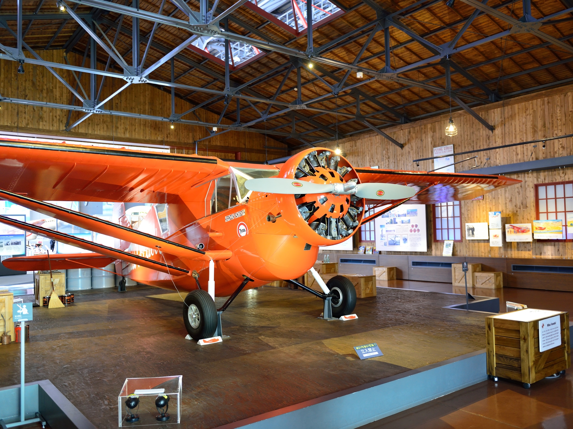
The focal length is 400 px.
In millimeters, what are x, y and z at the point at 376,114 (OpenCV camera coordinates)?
(3631, -4035, 15990)

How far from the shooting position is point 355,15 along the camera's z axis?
10.8 meters

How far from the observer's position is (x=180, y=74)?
54.1 feet

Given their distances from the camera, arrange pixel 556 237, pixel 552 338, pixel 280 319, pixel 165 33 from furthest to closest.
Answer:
pixel 165 33 > pixel 556 237 > pixel 280 319 > pixel 552 338

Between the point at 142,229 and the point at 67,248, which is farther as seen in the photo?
the point at 67,248

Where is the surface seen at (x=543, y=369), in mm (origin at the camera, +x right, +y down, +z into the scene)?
(2592, 1563, 3974)

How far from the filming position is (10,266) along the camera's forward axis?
7.55m

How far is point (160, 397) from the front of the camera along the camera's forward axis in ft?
9.67

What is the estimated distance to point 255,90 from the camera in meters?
16.7

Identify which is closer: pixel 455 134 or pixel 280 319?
pixel 280 319

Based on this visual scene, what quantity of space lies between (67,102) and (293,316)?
14.4m

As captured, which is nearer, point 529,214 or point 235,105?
point 529,214

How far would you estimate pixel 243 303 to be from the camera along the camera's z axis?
327 inches

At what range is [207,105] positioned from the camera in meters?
18.9

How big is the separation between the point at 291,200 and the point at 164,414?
2.51 metres

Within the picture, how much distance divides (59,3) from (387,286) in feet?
36.8

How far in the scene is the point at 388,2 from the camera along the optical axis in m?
10.0

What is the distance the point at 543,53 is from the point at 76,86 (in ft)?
52.9

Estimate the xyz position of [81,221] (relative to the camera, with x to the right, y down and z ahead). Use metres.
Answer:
(-2.69, 0.09, 5.30)

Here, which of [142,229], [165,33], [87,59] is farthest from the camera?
[87,59]

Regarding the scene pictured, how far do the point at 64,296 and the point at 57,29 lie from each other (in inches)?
425

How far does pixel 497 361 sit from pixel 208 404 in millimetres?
2961

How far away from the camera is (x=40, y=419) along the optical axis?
3.46 meters
